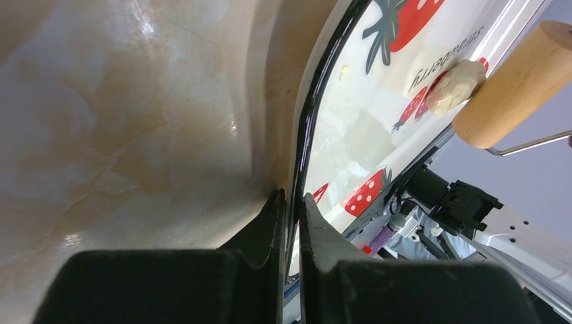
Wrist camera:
Measure how far the spot at pixel (x=106, y=150) and the dough at (x=457, y=86) are from each other. Measure in m. Number only. 0.244
Estimate depth: the tray at (x=307, y=121). Measure in m. Number only. 0.116
So how far away from us is the dough at (x=457, y=86) in this picture (m)? Number only. 0.227
Let me check the distance from the spot at pixel (x=496, y=279) to the tray at (x=307, y=121). Measure in m. Number only. 0.091
Depth estimate for the spot at pixel (x=83, y=152), please. Measure in m. Number only. 0.060
Give me the depth of the spot at pixel (x=534, y=115). Measure in m. Number only. 0.654
